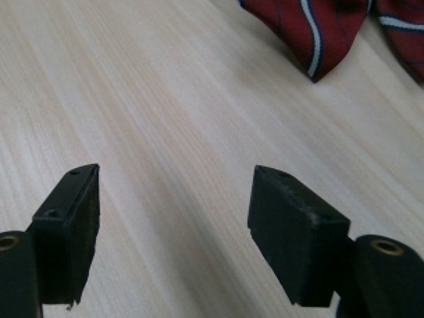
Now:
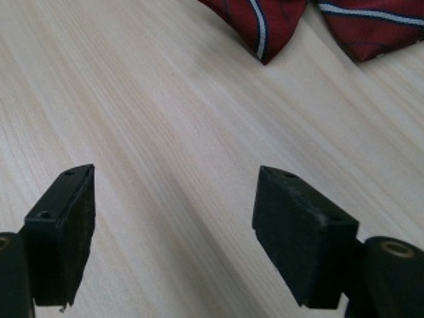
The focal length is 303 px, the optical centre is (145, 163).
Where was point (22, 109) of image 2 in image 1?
[48, 120]
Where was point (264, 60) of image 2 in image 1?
[315, 78]
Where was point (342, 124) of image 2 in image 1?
[403, 153]
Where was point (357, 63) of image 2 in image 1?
[423, 85]
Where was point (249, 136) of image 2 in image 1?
[296, 163]
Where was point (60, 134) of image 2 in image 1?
[88, 149]
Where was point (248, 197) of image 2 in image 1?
hidden
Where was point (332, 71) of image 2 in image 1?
[392, 93]
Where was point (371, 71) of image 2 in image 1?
out of view
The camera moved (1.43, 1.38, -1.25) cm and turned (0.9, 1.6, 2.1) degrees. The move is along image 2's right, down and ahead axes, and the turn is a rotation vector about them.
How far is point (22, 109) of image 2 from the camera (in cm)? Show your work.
Match in image 1: (48, 120)
Lens distortion: small
Without the rotation = (48, 120) rotated by (-0.9, -1.6, -2.1) degrees = (37, 128)
Disparity in y = 128 - 109 = 19 px
Pixels from centre = 128 - 163 = -35 px
Depth = (focal length * move down - pixels from centre * move ahead) / disparity = (303 * 1.38 - (-35) * (-1.25)) / 19 = (418.14 - 43.75) / 19 = 374.39 / 19 = 19.7 cm
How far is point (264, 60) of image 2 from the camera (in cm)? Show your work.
Match in image 1: (315, 78)
Lens distortion: small
Without the rotation = (315, 78) rotated by (-0.9, -1.6, -2.1) degrees = (300, 78)
Disparity in x = 300 - 264 = 36 px
Pixels from centre = 300 - 145 = 155 px
Depth = (focal length * move right - pixels from centre * move ahead) / disparity = (303 * 1.43 - 155 * (-1.25)) / 36 = (433.29 - (-193.75)) / 36 = 627.04 / 36 = 17.4 cm
